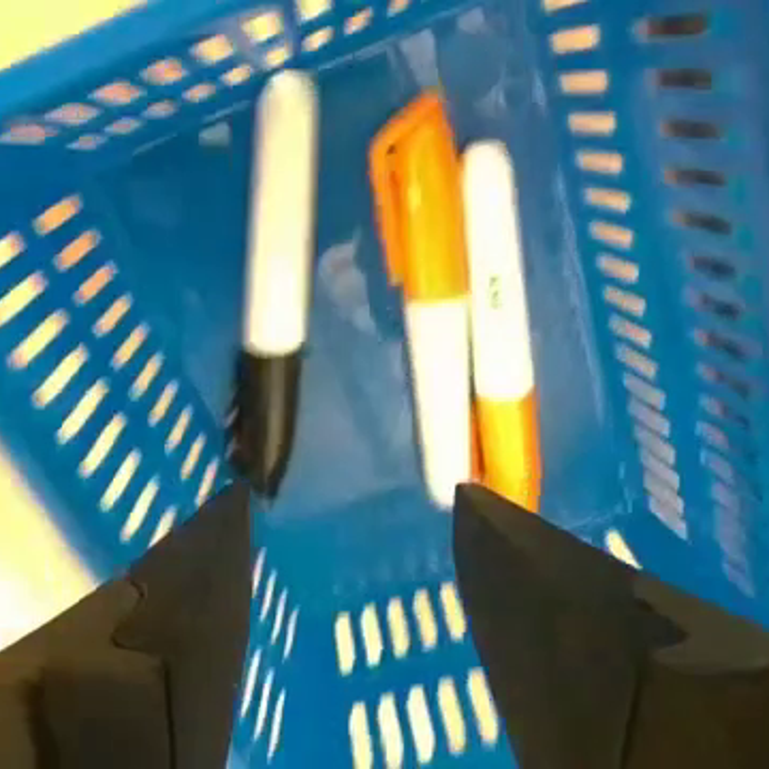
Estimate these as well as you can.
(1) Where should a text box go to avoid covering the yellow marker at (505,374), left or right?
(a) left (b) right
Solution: a
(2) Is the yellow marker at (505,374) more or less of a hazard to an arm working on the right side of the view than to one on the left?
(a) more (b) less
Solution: a
